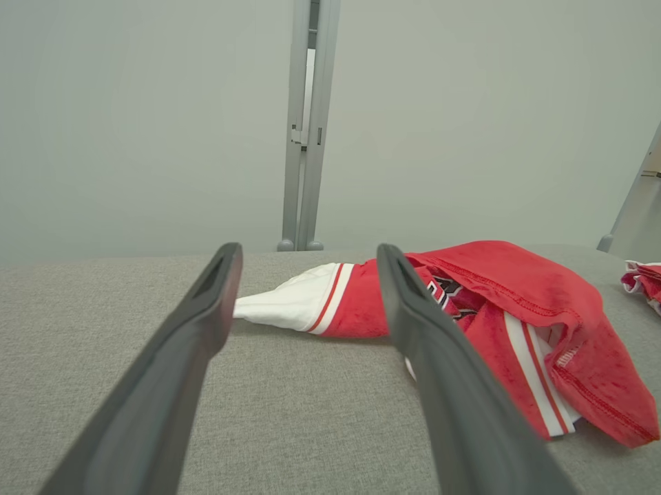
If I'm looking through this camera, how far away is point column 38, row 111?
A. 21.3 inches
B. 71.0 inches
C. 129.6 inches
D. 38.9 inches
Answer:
A
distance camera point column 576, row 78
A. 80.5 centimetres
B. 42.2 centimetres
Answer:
A
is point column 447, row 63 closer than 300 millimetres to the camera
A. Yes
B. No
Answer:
B
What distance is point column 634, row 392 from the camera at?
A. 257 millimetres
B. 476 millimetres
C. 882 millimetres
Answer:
A
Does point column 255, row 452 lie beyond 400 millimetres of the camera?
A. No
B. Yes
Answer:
A
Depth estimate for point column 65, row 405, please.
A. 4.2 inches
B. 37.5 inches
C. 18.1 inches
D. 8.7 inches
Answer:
D
